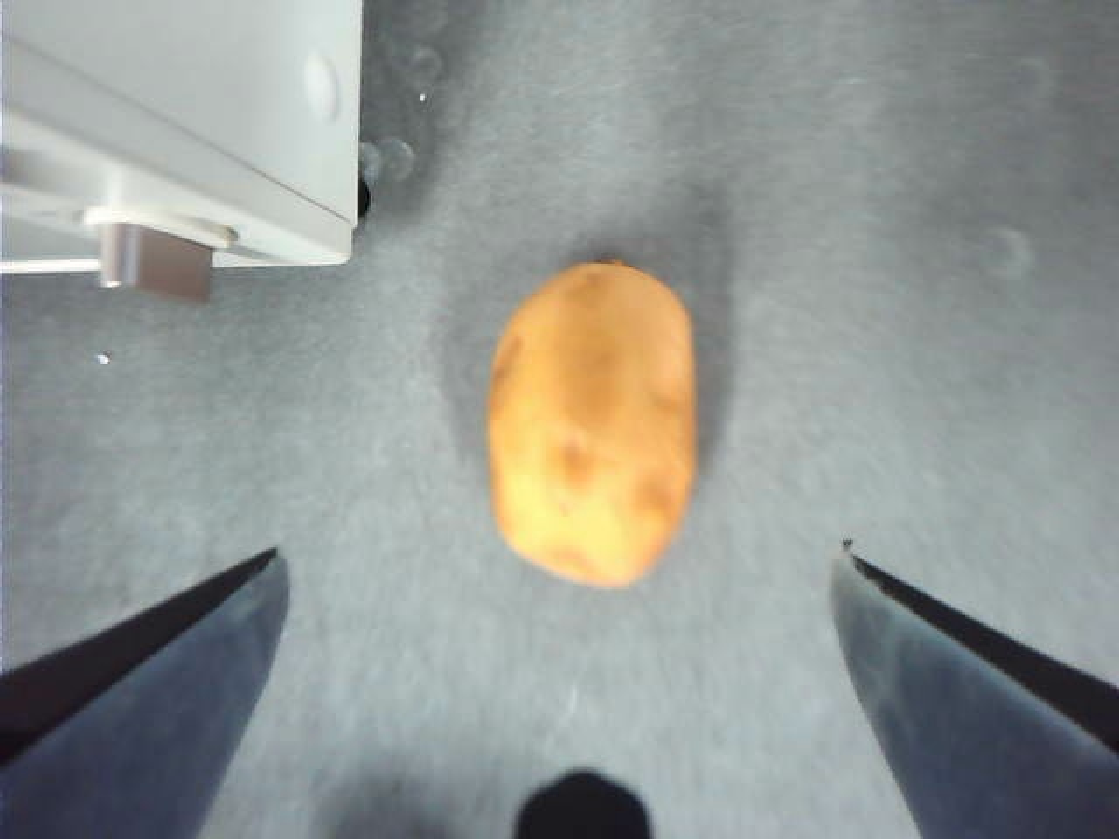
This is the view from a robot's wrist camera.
Not the length, the width: how wide is the orange-brown potato in cm?
6.2 cm
Which one is farther, camera-wise: the cream TOSHIBA oven or the orange-brown potato?
The orange-brown potato
Estimate the actual length of the orange-brown potato. I need it in cm.
9.4 cm
distance the cream TOSHIBA oven located at x=177, y=123 and the orange-brown potato located at x=593, y=422
I need it in cm.
12.1 cm
